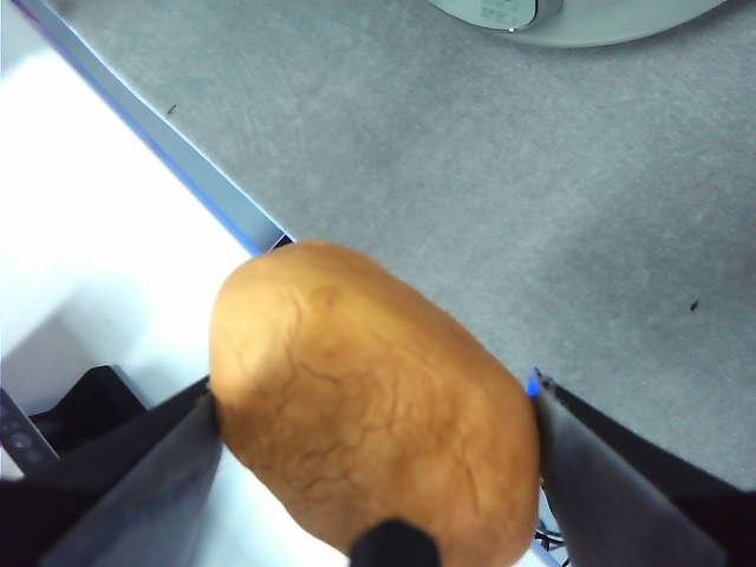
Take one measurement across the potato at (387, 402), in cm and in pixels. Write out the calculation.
True size ≈ 5.0 cm
Edge pixels: (287, 508), (461, 326)
Size in the image = √((461 − 287)² + (508 − 326)²) = 252 px
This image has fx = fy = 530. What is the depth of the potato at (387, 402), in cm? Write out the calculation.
Depth = focal length × true size ÷ size in the image = 530 × 5.0 ÷ 252 = 10.5 cm
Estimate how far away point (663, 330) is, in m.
0.298
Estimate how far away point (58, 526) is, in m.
0.068
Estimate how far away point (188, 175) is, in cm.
36.8
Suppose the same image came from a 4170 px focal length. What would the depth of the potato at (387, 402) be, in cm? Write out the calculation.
Depth = focal length × true size ÷ size in the image = 4170 × 5.0 ÷ 252 = 82.7 cm
